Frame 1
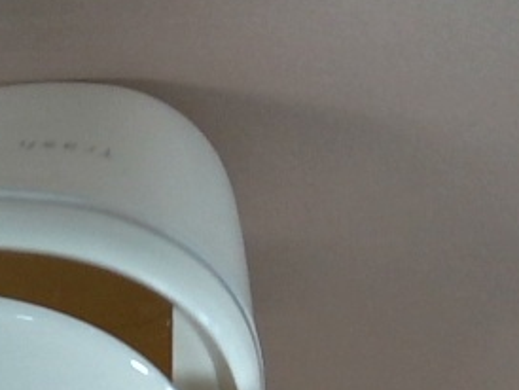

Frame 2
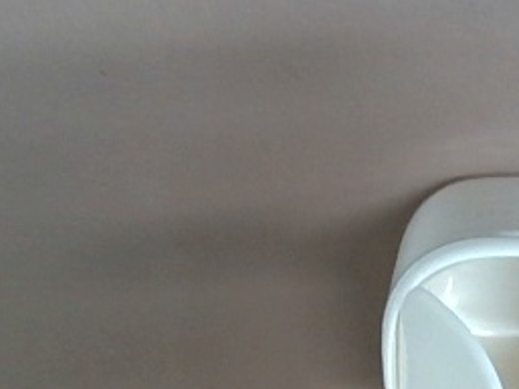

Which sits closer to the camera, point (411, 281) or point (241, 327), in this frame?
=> point (411, 281)
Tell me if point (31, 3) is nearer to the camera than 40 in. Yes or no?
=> Yes
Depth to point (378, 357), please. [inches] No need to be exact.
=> 21
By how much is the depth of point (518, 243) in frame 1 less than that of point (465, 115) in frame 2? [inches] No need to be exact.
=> 6
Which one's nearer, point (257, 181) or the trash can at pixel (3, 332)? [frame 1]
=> trash can at pixel (3, 332)
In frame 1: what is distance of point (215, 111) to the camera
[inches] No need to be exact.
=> 11
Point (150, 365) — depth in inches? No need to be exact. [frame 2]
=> 23
